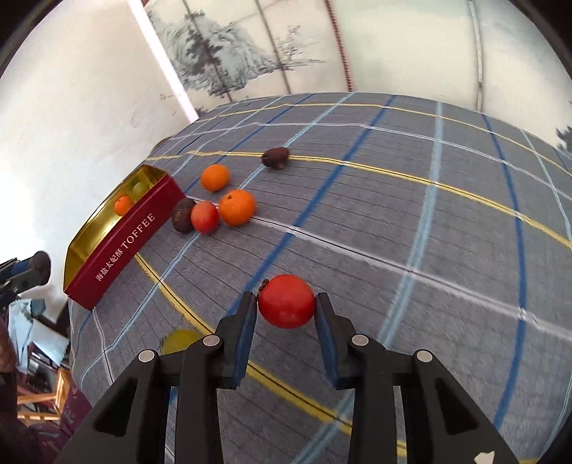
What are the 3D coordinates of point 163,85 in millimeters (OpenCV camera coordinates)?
(-1015, -1320, 1280)

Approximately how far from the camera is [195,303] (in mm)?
172

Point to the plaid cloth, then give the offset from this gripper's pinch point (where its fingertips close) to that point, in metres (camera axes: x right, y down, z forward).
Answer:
[411, 200], offset (0.116, -0.075, 0.046)

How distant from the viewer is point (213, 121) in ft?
1.816

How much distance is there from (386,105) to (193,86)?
1644mm

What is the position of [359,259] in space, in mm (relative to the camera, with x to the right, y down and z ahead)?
(56, 13, 156)

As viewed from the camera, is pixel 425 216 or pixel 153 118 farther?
pixel 153 118

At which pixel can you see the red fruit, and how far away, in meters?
(286, 301), 0.109 meters

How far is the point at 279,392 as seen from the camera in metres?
0.113

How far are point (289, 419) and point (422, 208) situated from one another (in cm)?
19.3

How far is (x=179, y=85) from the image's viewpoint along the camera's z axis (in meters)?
1.335

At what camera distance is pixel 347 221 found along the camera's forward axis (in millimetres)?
182

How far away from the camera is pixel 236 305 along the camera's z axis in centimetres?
16.1

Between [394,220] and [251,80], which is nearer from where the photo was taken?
[394,220]

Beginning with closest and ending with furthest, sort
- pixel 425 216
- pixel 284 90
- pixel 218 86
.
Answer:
1. pixel 425 216
2. pixel 284 90
3. pixel 218 86

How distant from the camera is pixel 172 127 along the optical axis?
60.35 inches

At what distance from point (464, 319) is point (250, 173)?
27.9 cm

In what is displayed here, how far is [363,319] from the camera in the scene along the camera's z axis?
0.128 meters

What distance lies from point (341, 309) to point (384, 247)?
0.059 meters
